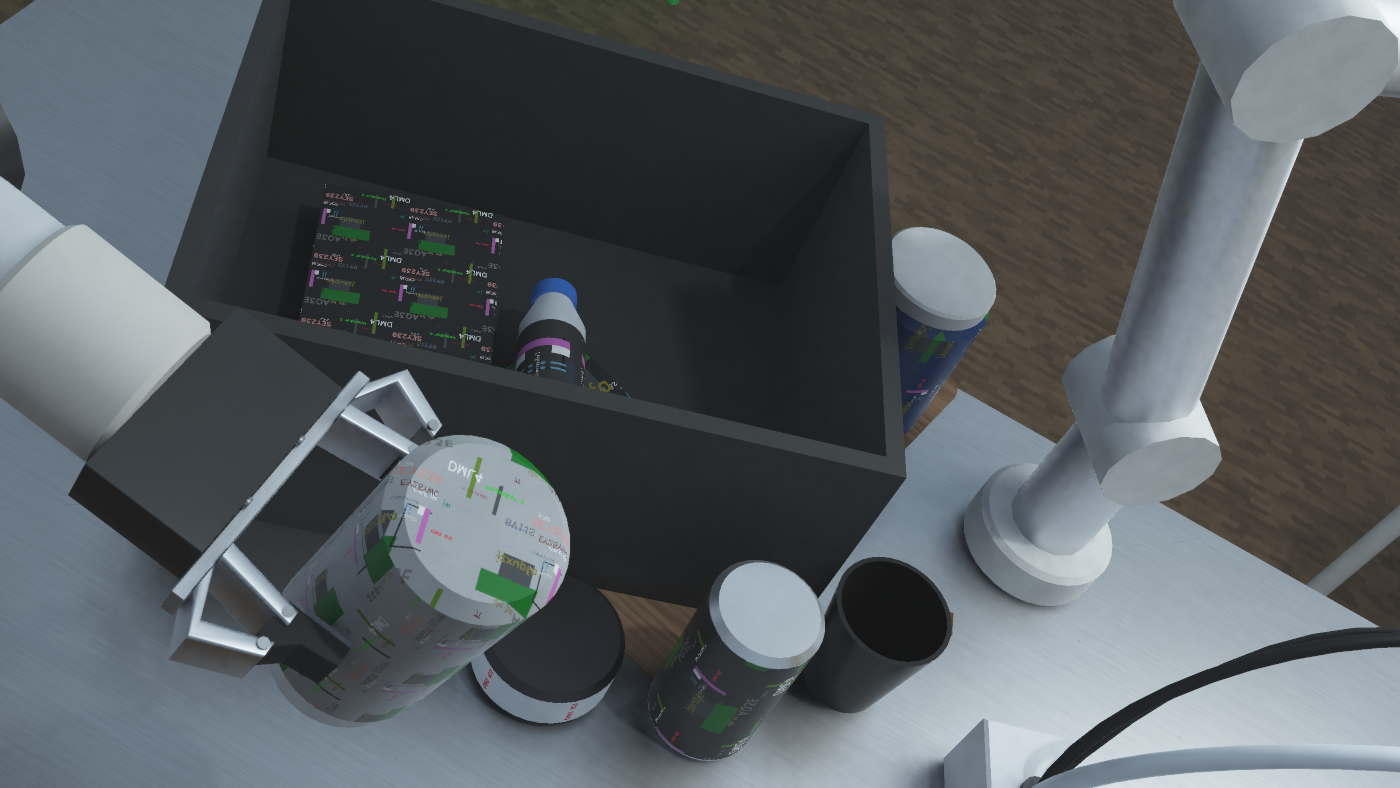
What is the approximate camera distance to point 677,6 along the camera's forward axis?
269.5 centimetres

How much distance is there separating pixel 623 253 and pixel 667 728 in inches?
14.90

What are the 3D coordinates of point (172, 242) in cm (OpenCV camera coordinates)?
(-34.1, -9.8, 101.8)

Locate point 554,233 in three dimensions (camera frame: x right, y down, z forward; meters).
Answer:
(-0.104, -0.115, 1.126)

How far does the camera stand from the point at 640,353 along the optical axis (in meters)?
1.08

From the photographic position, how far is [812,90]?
105.20 inches

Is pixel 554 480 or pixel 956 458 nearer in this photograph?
pixel 554 480

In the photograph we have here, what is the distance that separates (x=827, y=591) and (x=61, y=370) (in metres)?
0.57

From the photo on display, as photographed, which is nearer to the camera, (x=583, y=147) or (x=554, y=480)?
(x=554, y=480)

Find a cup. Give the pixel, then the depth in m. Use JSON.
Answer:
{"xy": [886, 625], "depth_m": 0.970}

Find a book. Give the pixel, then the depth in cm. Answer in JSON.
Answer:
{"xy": [405, 272], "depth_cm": 100.6}

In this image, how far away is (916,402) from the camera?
42.16 inches

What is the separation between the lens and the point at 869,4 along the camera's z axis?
9.454ft

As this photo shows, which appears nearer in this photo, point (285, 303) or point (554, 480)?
point (554, 480)

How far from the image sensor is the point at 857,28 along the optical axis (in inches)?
111.17

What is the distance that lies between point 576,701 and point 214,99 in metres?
0.52

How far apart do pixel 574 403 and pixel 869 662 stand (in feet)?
0.77

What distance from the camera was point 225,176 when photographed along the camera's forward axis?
0.84 m

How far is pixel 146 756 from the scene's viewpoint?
0.81 metres
